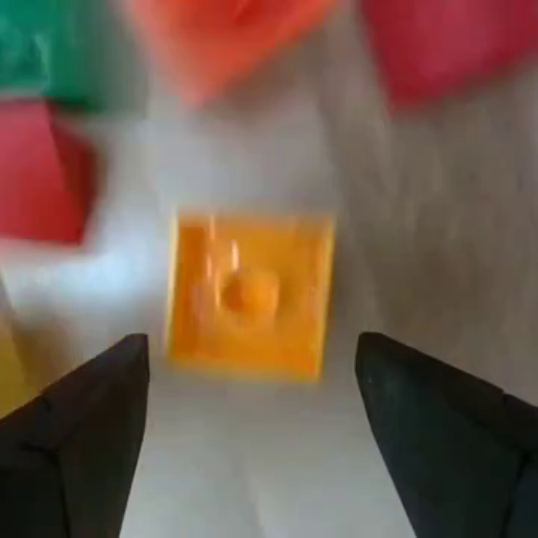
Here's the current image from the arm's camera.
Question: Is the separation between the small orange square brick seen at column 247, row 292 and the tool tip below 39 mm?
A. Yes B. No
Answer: A. Yes

